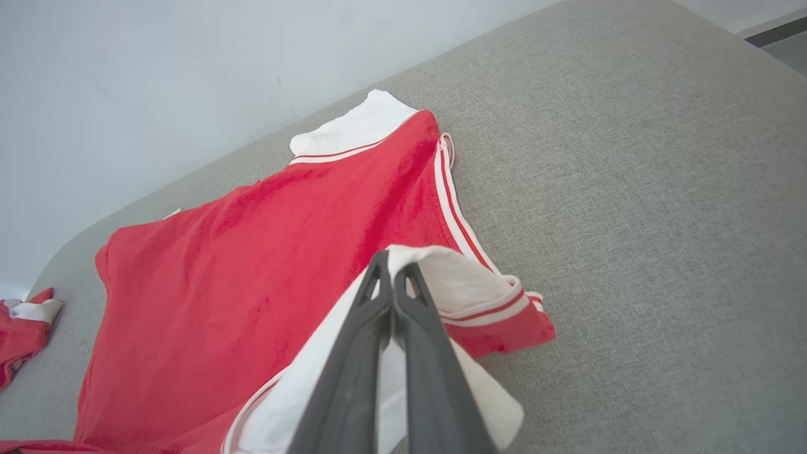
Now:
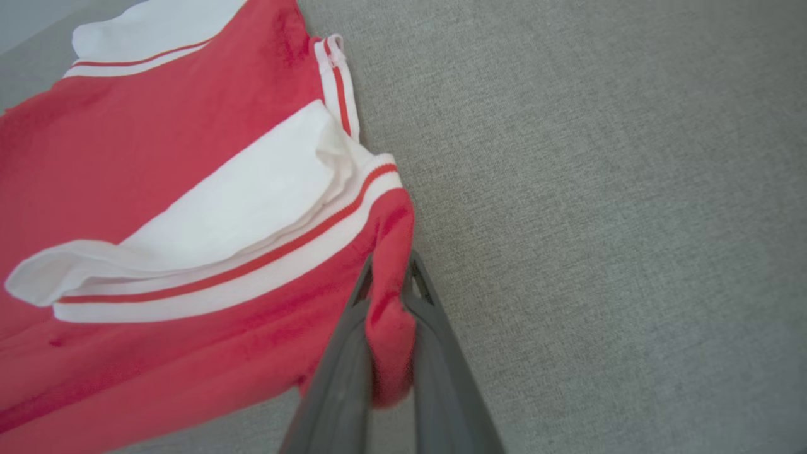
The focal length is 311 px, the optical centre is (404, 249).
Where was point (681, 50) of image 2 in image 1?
[752, 199]
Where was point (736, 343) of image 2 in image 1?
out of view
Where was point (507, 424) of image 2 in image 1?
out of view
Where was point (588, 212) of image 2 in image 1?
[679, 328]
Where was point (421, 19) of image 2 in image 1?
[537, 173]
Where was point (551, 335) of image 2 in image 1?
[653, 423]
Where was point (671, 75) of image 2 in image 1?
[744, 220]
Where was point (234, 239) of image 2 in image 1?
hidden
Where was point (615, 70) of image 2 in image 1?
[696, 216]
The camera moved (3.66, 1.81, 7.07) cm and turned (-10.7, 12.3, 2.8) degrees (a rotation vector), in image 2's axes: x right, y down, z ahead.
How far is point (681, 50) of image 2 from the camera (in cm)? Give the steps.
Same point in image 1: (752, 199)
Lens distortion: too large to triangulate
Depth ≈ 14.3 cm
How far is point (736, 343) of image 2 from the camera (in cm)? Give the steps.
Same point in image 1: out of view, so can't triangulate
Depth ≈ 11.3 cm
